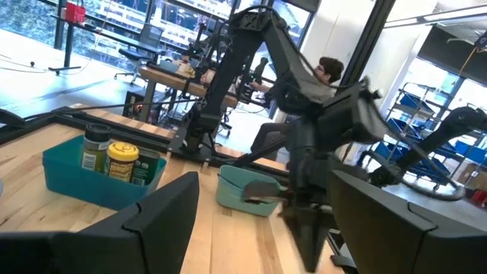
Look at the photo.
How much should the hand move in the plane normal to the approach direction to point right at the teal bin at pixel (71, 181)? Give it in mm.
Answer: 305 mm to the left / 153 mm down
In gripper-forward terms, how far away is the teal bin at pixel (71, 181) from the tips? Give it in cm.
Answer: 26.7 cm
